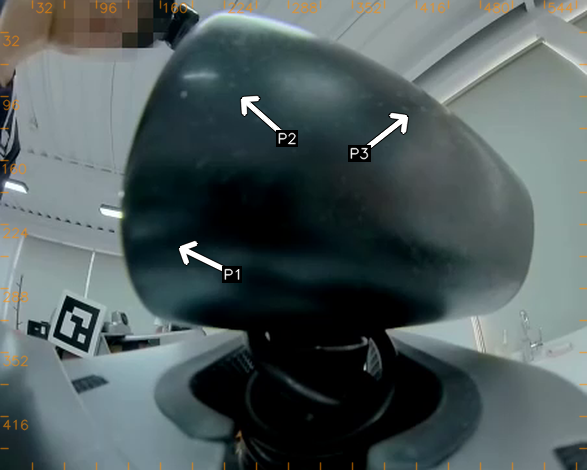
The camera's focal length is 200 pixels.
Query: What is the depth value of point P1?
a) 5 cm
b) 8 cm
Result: a
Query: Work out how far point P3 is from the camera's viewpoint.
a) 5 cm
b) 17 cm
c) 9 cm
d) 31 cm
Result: a
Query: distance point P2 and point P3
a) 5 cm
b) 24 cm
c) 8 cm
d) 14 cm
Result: a
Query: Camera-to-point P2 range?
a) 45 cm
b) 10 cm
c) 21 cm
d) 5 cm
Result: d
